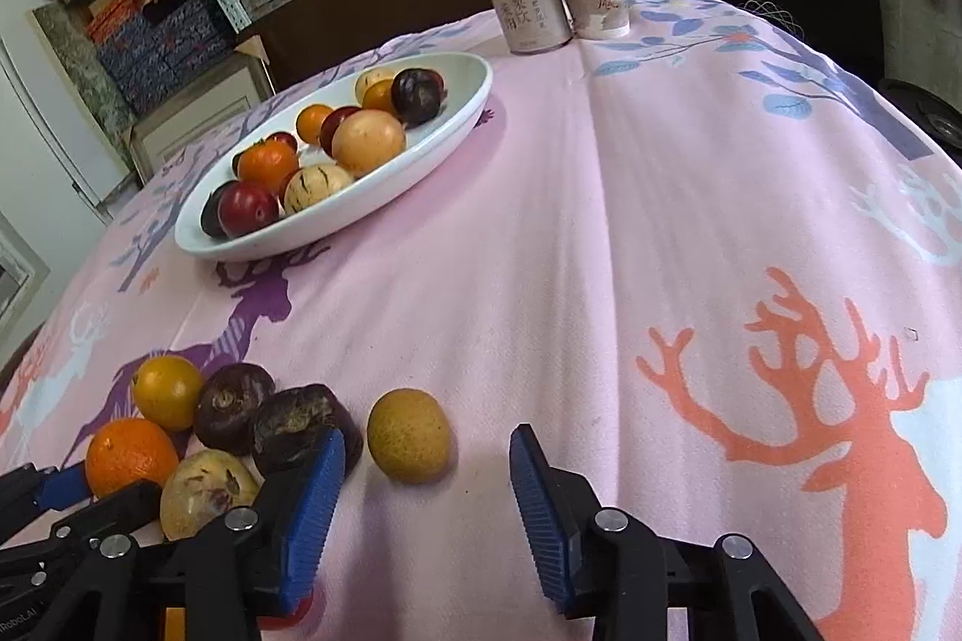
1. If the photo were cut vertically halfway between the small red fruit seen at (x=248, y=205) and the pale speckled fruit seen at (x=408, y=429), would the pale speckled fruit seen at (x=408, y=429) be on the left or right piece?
Right.
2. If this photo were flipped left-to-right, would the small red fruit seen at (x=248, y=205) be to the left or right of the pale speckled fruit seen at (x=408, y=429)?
Right.
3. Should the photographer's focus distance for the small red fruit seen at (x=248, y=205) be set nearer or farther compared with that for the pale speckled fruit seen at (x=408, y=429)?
Farther.
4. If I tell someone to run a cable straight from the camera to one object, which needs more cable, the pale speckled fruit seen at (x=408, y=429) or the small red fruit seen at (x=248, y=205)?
The small red fruit.
